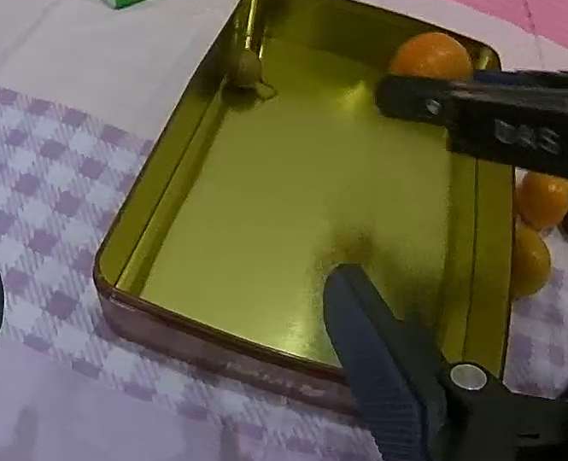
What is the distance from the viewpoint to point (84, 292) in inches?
9.32

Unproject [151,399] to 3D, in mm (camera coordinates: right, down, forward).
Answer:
(-54, 76, 219)

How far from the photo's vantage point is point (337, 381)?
0.197 metres

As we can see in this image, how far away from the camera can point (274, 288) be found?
10.16 inches

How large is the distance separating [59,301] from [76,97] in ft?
0.449

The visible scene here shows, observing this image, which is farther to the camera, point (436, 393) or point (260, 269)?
point (260, 269)

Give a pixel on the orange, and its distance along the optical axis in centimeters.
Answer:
[430, 56], 24.1 centimeters

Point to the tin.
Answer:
(160, 183)

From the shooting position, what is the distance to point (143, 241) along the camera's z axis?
0.840 ft

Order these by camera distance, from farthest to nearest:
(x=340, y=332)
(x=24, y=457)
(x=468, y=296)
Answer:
(x=468, y=296), (x=24, y=457), (x=340, y=332)

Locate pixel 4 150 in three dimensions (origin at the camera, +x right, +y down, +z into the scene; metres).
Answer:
(-0.158, -0.042, 0.267)

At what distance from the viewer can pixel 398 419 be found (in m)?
0.086

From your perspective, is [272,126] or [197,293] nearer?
[197,293]

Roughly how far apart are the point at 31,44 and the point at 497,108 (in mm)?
310

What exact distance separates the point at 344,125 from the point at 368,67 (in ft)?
0.204

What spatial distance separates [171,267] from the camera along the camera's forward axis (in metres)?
0.253

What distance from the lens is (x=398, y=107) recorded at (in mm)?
212

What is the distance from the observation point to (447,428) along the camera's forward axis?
0.080m

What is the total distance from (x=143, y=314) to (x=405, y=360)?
0.130 m
